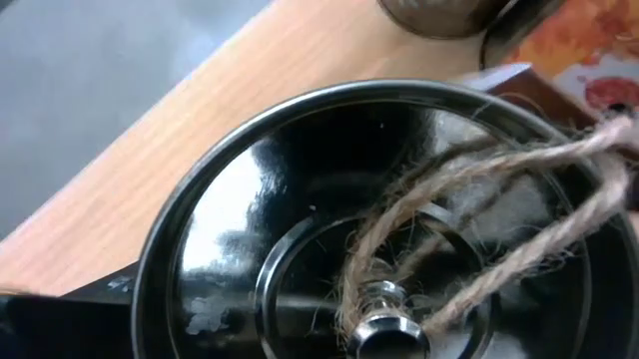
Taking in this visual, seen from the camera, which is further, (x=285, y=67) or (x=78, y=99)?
(x=78, y=99)

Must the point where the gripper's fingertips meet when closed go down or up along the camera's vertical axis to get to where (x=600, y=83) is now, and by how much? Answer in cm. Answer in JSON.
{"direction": "up", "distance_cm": 5.5}

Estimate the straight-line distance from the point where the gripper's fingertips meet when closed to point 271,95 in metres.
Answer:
0.094

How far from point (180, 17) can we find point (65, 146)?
25.79 inches

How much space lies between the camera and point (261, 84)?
0.549ft

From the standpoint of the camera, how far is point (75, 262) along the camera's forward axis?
15.5 centimetres

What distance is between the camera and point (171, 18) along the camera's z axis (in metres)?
1.262

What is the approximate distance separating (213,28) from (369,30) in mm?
1280

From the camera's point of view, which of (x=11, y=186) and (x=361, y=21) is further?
(x=11, y=186)

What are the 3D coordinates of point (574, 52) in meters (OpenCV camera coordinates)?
(0.092, -0.048, 0.117)

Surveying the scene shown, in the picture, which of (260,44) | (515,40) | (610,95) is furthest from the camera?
(260,44)

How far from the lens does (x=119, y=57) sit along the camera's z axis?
1.240 m

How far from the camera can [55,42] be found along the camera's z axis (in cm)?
124.6

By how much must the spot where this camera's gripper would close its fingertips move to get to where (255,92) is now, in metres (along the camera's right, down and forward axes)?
(-0.045, -0.066, 0.057)

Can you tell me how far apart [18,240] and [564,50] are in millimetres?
254

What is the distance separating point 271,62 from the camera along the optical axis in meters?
0.169

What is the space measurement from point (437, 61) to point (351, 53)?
4.7cm

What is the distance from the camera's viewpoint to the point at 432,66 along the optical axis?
176mm

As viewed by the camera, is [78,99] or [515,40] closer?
[515,40]

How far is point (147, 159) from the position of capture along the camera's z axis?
0.526 feet

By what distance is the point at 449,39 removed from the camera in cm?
17.8

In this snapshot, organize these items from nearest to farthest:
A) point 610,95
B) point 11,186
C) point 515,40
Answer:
point 610,95
point 515,40
point 11,186

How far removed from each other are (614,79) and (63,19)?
1.714 meters

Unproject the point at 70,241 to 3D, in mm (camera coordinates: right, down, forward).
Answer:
(-123, 29, 156)

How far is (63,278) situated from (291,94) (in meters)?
0.143

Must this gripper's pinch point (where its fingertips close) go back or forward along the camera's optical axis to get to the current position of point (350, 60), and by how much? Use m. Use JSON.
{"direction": "forward", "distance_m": 0.064}

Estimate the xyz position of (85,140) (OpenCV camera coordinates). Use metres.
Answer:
(-0.885, -0.159, 1.197)
